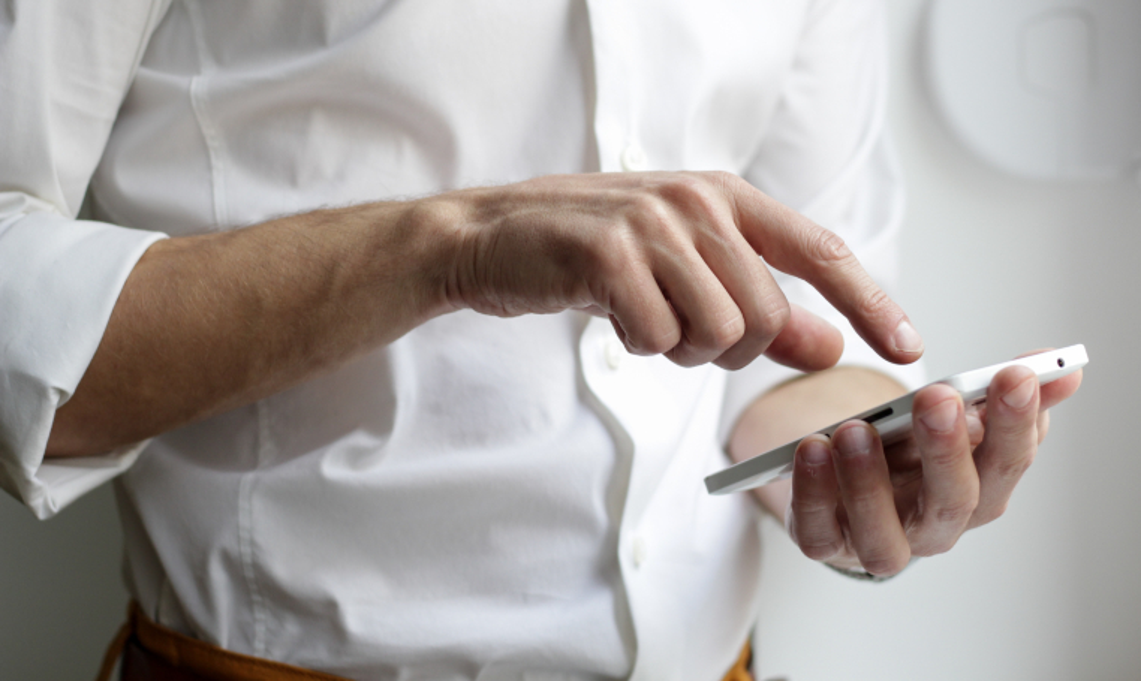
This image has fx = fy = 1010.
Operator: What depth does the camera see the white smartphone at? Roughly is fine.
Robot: Approx. 33 centimetres.
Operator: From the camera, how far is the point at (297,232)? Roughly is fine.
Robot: Approx. 38 centimetres.
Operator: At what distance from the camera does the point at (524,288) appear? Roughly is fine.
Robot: Approx. 33 centimetres.
